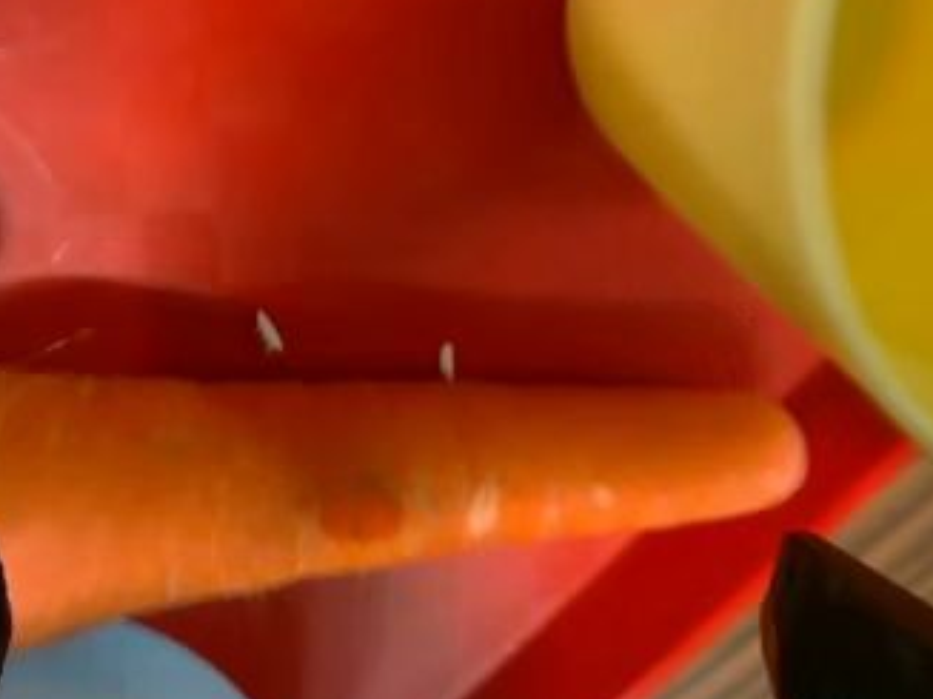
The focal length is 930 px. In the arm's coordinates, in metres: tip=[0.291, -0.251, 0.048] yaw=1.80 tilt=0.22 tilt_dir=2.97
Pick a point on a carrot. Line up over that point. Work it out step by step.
Carrot: at (161, 492)
Spot straight below the gripper: (366, 417)
Offset right in the picture ≈ -0.028 m
Offset up in the picture ≈ -0.005 m
Picture right, in the arm's axes = (cos(yaw), sin(yaw)) = (cos(1.80), sin(1.80)) = (-0.227, 0.974)
Picture up, in the arm's axes = (-sin(yaw), cos(yaw)) = (-0.974, -0.227)
Move = offset right * picture right + offset up * picture up = -0.028 * (-0.227, 0.974) + (-0.005) * (-0.974, -0.227) = (0.011, -0.026) m
Target = tip + move = (0.291, -0.251) + (0.011, -0.026) = (0.302, -0.277) m
Distance to move = sqrt(0.011^2 + (-0.026)^2) = 0.028 m
Lined up already (within 0.02 m)? 0.028 >= 0.02, so no
